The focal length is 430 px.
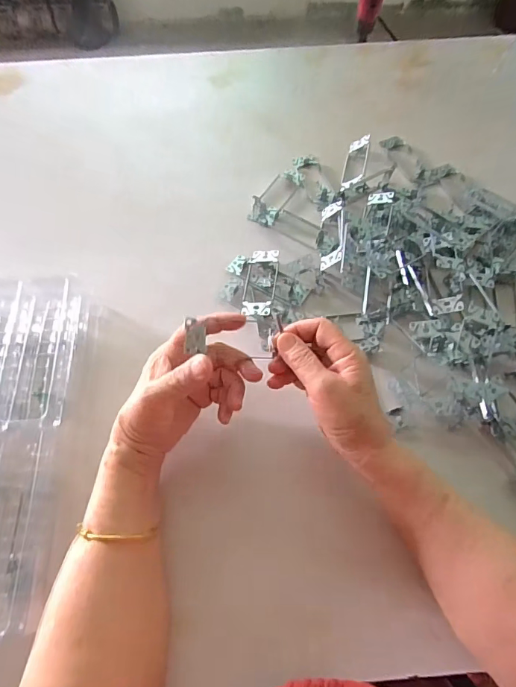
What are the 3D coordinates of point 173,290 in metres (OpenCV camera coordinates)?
(-0.108, -0.067, 0.546)

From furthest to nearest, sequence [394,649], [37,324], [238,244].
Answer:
[238,244], [37,324], [394,649]

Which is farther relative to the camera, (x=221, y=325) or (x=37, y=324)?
(x=37, y=324)

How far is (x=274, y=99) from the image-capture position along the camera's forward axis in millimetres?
684

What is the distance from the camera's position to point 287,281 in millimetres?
508

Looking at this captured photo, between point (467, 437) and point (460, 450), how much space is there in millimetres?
16

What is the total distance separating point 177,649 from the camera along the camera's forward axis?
0.374 m

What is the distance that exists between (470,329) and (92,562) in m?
0.439

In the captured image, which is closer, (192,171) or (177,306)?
(177,306)

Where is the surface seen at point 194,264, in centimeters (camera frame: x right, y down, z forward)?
(-8.4, -10.5, 56.6)

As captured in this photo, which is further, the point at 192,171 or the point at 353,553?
the point at 192,171

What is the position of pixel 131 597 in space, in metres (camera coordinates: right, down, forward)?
(-0.101, 0.204, 0.342)

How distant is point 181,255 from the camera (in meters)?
0.571

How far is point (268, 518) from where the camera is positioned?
42.2 cm

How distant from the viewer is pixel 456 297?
0.489m

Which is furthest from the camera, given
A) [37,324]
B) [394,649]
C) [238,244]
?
[238,244]

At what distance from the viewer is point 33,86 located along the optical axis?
70.3cm

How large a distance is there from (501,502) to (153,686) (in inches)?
13.48

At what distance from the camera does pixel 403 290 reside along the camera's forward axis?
0.510m

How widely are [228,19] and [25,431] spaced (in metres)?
2.200

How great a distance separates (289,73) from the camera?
0.716 m

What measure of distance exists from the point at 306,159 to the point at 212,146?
0.142 m

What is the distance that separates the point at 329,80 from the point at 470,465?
630 millimetres
